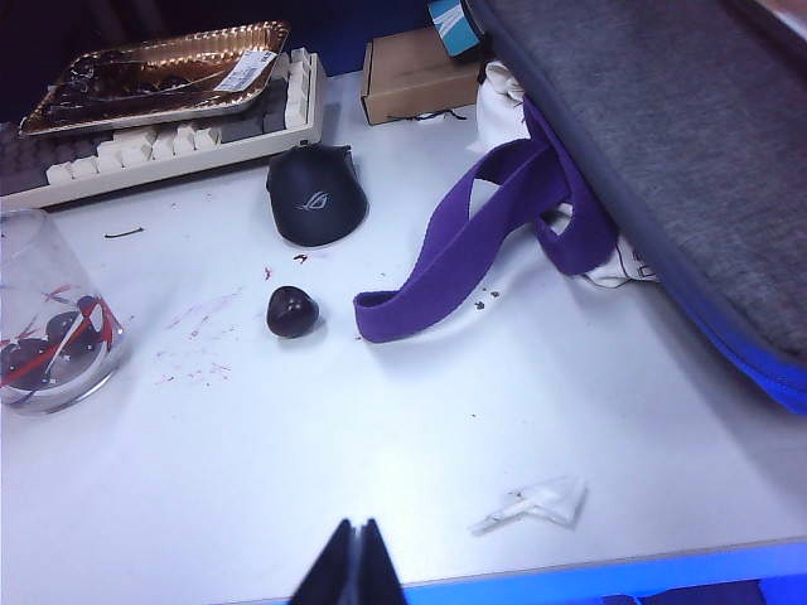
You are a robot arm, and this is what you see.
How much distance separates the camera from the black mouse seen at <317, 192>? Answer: It's about 40 cm away.
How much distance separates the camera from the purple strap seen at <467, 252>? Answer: It's about 30 cm away.
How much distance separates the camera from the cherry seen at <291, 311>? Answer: It's about 31 cm away.
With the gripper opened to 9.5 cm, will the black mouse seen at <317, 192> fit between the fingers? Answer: Yes.
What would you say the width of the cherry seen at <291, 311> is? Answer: Around 3 cm across.
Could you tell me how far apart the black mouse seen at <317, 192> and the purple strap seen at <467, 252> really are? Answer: Straight line: 15 cm.
